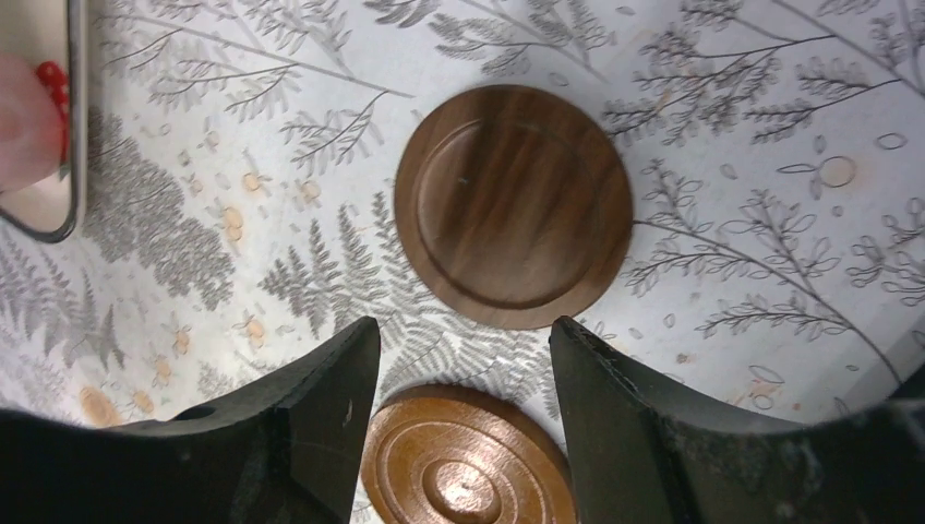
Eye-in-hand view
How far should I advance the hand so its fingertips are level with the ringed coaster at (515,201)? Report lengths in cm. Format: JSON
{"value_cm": 4.4}
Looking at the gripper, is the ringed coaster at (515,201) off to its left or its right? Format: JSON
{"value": "right"}
